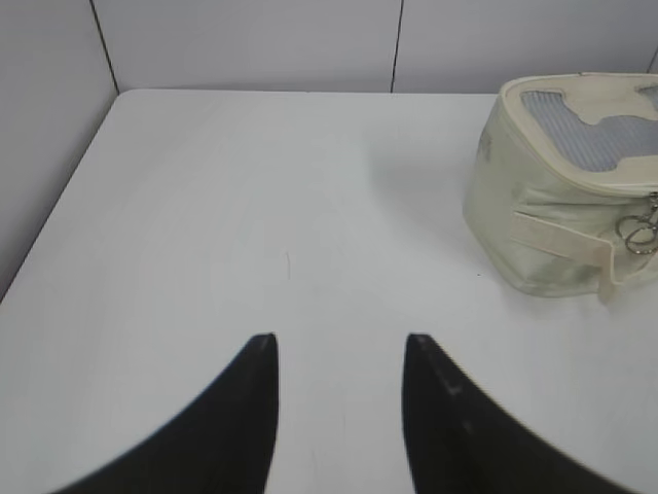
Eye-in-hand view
1. Tell me if the spot at pixel (488, 287) is nearer to the camera than 25cm. Return a boolean.
False
2. Give me the range from the camera to the bag. [cm]
38.8
